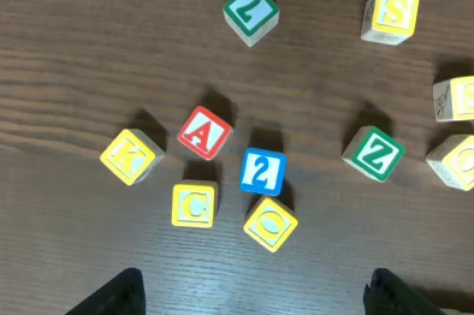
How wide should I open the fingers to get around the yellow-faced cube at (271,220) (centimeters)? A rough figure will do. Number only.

3

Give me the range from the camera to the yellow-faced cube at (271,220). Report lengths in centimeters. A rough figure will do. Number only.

28

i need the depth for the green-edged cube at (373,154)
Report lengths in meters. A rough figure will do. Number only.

0.28

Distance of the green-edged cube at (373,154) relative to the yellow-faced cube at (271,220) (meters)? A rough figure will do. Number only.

0.09

